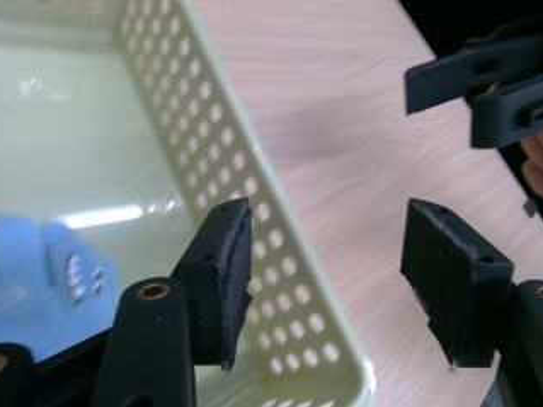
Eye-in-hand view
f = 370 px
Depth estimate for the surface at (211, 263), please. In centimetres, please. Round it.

7 cm, roughly.

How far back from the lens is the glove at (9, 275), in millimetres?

It's about 170 mm away.

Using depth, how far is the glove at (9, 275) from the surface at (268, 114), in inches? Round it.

Close to 9 in.

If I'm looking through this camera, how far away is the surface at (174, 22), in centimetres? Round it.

The camera is 22 cm from the surface at (174, 22).

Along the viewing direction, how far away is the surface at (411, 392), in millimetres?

276 mm from the camera.

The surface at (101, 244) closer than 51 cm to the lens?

Yes

